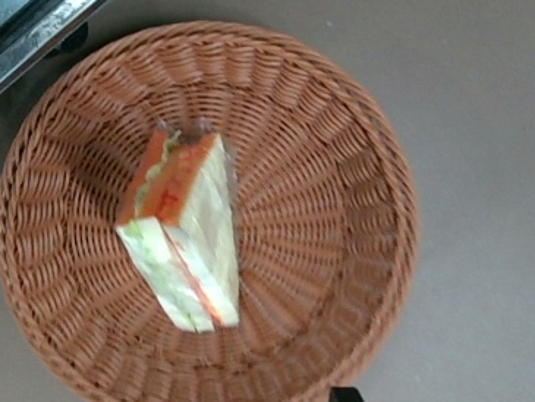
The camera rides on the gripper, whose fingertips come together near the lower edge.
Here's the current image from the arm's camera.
Question: Distance between end-effector fingertips and the sandwich (centimetres)? A rough figure will do.
Answer: 16 cm

